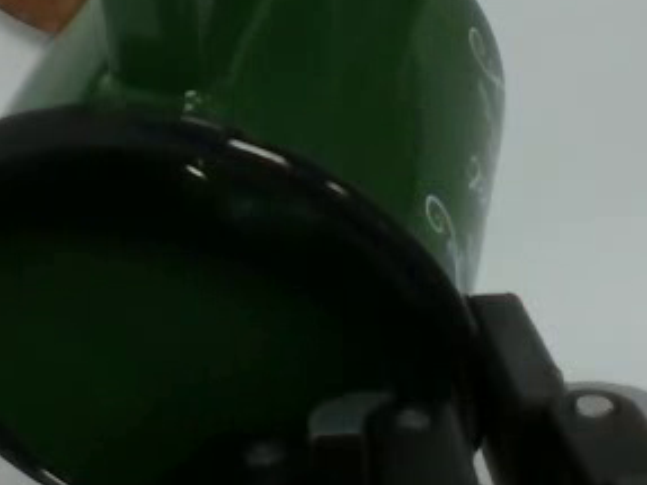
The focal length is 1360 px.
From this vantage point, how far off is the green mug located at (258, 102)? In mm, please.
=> About 164 mm.
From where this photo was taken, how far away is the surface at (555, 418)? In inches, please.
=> Roughly 6.0 in.
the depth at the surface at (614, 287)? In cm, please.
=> It's 32.6 cm away.
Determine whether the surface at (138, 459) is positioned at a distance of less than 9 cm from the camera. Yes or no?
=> no
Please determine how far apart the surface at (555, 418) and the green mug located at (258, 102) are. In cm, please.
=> 5.1 cm or so.
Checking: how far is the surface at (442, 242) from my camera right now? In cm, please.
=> Looks like 17.9 cm.
